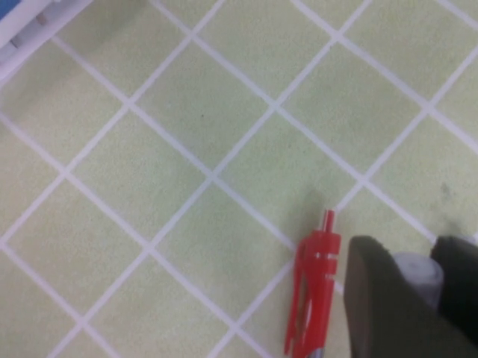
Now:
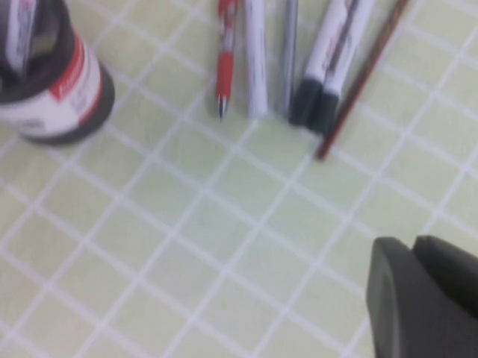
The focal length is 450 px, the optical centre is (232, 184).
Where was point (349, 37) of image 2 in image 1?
out of view
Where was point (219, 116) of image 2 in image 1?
out of view
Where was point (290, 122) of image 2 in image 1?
out of view
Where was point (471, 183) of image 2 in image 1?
out of view
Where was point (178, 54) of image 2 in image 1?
out of view
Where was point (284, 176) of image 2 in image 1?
out of view
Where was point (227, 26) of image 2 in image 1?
out of view
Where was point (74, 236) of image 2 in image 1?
out of view
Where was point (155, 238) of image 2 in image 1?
out of view
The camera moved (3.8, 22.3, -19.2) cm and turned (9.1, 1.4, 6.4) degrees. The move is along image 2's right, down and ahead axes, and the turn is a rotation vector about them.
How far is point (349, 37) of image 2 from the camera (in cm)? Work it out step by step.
Match in image 1: out of view, so can't triangulate
Depth by eye ≈ 34.7 cm
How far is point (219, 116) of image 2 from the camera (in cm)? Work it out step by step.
Match in image 1: out of view, so can't triangulate
Depth by eye ≈ 34.1 cm
